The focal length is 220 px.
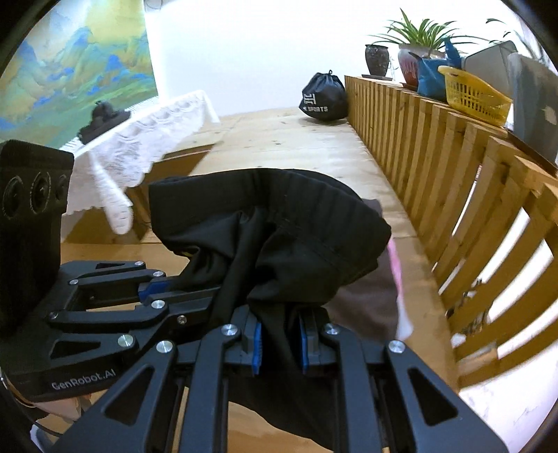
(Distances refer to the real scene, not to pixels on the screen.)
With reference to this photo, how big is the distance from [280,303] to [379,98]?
69.3 cm

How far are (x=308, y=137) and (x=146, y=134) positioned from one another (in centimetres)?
62.8

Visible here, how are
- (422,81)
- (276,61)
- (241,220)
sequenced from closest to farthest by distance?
(241,220) → (422,81) → (276,61)

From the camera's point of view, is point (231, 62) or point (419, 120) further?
point (231, 62)

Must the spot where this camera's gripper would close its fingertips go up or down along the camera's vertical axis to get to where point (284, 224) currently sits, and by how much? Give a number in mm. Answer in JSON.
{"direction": "up", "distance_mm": 42}

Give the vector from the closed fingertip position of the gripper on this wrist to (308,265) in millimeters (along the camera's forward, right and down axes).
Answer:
(-43, 11, -25)

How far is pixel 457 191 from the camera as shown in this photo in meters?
0.26

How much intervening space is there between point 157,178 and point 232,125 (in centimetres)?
52.5

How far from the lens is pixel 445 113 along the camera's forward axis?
24.3 cm

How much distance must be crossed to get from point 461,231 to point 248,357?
1.195 feet

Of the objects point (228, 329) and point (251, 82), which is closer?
point (228, 329)

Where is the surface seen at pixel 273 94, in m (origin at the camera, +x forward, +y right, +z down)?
(1.215, -0.039, -0.948)

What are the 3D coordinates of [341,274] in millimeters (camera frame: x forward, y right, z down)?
(87, 26, 16)

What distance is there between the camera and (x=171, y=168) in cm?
98.6

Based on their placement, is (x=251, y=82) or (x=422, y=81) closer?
(x=422, y=81)

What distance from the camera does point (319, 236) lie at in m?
0.09

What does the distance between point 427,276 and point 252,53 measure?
1.50 metres

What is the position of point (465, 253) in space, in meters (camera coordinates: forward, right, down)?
(0.249, 0.297, 0.026)

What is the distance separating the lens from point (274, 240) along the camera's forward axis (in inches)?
3.89

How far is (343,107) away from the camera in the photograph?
898 mm

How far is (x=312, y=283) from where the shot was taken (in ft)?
0.28

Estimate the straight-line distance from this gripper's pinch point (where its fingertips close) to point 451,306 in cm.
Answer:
33.8

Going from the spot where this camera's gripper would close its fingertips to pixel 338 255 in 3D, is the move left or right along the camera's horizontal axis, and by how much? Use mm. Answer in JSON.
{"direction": "right", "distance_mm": 23}

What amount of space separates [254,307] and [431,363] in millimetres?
312

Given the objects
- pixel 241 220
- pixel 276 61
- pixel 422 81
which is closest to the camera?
pixel 241 220

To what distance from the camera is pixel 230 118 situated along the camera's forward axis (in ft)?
4.25

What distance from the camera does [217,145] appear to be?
914 mm
